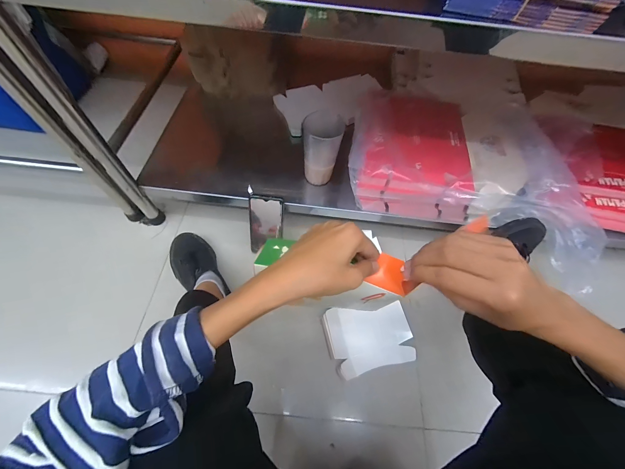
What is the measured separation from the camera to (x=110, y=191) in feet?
2.00

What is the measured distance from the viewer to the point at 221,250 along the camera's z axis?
2.417 feet

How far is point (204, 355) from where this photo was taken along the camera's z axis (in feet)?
0.65

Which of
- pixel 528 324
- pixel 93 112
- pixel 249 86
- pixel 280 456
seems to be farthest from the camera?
pixel 93 112

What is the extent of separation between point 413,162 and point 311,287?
0.47 meters

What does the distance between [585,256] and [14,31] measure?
974mm

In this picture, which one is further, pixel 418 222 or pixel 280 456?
pixel 418 222

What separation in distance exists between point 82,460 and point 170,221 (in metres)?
0.64

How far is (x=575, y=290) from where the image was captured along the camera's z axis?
54.5cm

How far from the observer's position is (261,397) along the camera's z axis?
490 mm

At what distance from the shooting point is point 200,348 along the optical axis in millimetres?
195

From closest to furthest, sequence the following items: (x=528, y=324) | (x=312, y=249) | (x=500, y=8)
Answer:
(x=312, y=249) → (x=528, y=324) → (x=500, y=8)

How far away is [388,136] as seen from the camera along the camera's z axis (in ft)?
1.95

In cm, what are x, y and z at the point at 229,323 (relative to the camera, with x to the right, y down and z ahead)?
(-6.1, 6.5, 19.4)

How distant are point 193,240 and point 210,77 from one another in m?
0.47

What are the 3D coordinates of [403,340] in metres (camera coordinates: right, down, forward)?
(0.193, 0.224, 0.562)

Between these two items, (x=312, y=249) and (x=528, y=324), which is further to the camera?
(x=528, y=324)

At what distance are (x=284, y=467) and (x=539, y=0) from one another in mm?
722

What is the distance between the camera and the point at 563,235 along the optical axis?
20.83 inches

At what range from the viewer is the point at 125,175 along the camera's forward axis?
0.56m

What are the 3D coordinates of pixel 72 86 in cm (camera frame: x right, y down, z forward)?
(-77.3, -47.7, 85.1)

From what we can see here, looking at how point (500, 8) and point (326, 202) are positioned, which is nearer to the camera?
point (500, 8)

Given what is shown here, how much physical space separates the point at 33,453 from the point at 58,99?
47.6cm
